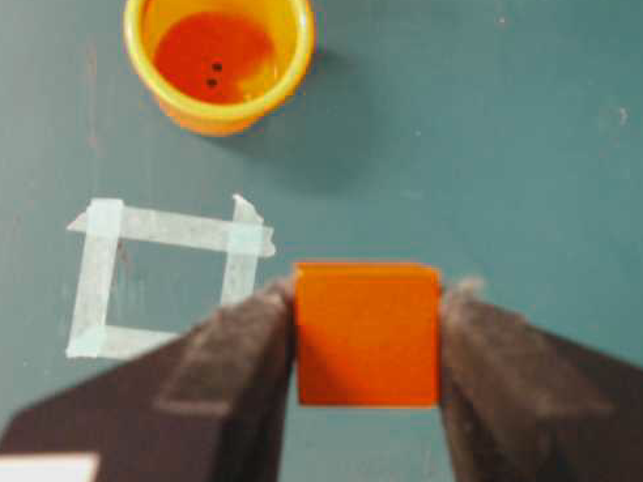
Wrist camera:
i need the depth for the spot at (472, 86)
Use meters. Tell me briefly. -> The spot at (472, 86) lies at roughly 0.337 m from the camera.
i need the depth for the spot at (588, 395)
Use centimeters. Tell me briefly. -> The spot at (588, 395) sits 9.4 cm from the camera.
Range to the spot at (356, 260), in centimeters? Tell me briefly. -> Along the camera's viewing axis, the spot at (356, 260) is 32.7 cm out.
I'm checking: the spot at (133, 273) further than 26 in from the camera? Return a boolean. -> false
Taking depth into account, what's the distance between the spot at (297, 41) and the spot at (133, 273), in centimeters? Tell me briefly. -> distance from the spot at (297, 41) to the spot at (133, 273) is roughly 10.7 cm
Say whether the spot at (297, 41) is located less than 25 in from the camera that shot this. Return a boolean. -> true
